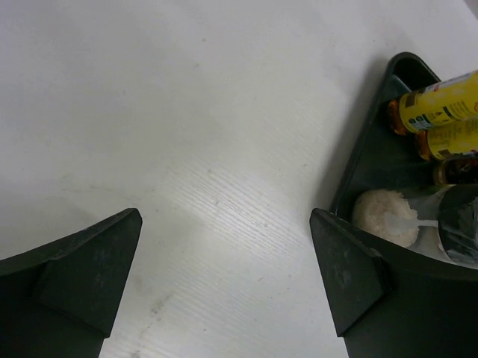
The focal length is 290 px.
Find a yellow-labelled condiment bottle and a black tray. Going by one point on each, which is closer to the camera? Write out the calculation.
Yellow-labelled condiment bottle: pixel (447, 102), depth: about 26.8 cm
Black tray: pixel (384, 162), depth: about 31.9 cm
Comparison: 26.8 < 31.9
Answer: yellow-labelled condiment bottle
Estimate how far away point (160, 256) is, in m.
0.214
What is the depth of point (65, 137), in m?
0.194
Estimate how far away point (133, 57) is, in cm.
21.7
